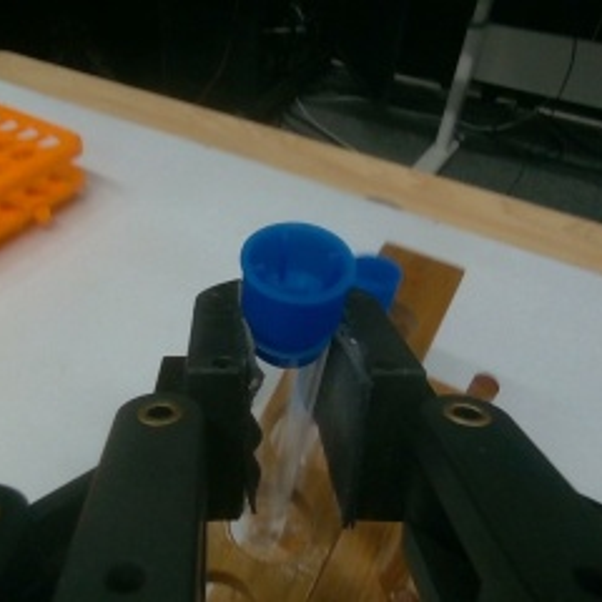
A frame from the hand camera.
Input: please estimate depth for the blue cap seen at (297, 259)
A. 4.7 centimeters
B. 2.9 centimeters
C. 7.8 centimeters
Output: C.
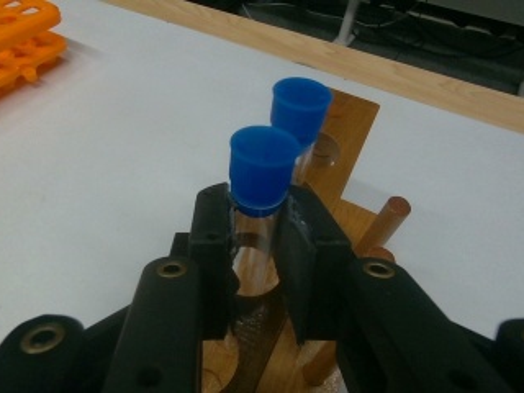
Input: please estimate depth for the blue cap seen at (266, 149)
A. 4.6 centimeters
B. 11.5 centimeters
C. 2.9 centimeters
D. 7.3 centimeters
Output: D.
